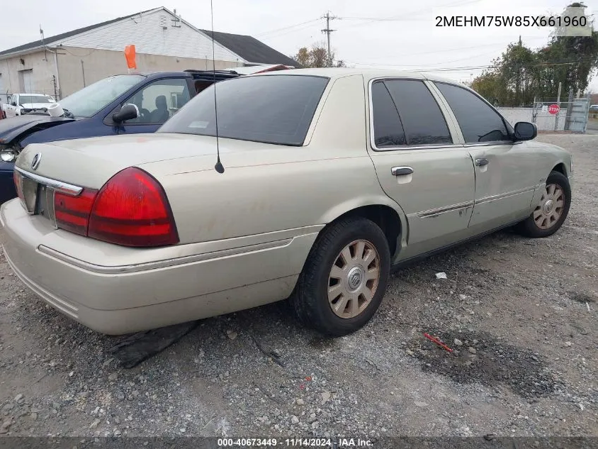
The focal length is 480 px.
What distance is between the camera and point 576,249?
15.2 ft

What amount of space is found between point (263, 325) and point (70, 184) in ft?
4.61

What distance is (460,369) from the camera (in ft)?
8.48

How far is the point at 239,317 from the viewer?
120 inches

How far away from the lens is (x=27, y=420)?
2.12 meters

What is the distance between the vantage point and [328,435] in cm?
207

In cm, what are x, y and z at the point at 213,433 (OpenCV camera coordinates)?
(-37, 91, 207)

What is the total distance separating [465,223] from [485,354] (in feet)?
3.82

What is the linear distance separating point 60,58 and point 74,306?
27985 mm

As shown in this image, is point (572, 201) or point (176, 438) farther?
point (572, 201)

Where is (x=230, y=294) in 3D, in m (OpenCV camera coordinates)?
(-0.33, 0.33, 2.29)

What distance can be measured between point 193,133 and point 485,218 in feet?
7.78

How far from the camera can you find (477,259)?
4.31 m

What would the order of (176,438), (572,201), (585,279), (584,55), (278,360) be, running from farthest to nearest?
(584,55), (572,201), (585,279), (278,360), (176,438)

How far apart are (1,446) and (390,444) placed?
1.62 m

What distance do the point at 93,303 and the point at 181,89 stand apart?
13.9ft

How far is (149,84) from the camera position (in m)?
5.33

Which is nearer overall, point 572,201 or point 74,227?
point 74,227

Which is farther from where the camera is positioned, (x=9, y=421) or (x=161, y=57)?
(x=161, y=57)

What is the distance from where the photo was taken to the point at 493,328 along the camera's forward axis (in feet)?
10.00

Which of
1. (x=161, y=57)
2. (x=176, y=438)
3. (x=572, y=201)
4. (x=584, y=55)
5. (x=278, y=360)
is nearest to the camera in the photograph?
(x=176, y=438)

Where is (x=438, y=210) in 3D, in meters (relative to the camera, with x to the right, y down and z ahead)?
(0.96, -0.10, 3.27)

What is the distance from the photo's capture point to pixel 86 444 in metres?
1.98
